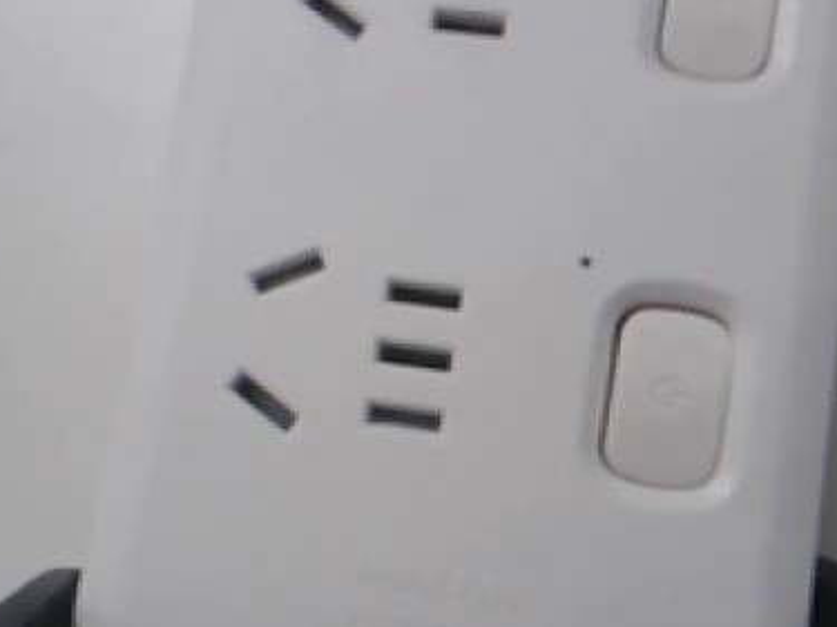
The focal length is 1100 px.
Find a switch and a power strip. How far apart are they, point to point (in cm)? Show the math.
Switch: pixel (668, 389), depth ~ 10.4 cm
Power strip: pixel (445, 594), depth ~ 10.2 cm
Gap in the image plane ~ 2.9 cm
Depth gap = 10.4 - 10.2 = 0.2 cm
Total distance = sqrt(gap in the image plane**2 + depth gap**2) = sqrt(2.9**2 + 0.2**2) = 2.9 cm
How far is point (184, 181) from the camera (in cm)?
11.2
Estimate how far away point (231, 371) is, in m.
0.107
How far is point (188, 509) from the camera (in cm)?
10.5
